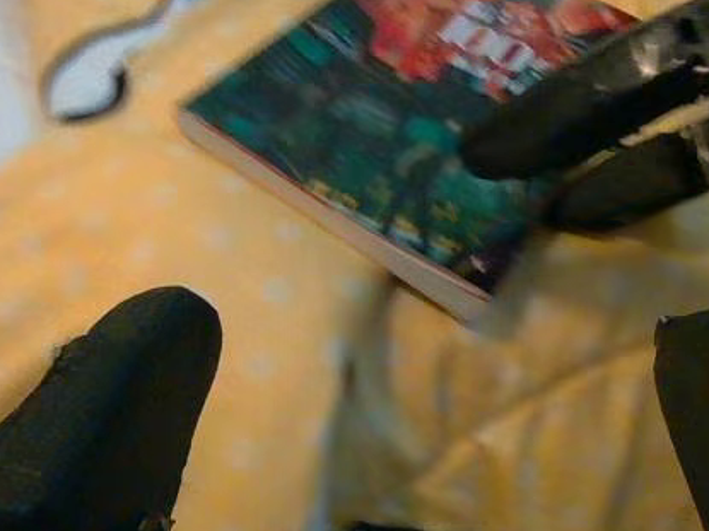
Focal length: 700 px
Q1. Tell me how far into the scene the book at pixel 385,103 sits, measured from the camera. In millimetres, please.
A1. 292 mm

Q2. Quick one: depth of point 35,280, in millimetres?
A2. 256 mm

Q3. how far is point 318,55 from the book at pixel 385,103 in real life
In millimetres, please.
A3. 39 mm

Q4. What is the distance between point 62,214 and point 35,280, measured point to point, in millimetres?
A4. 29 mm

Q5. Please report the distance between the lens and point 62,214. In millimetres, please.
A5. 270 mm

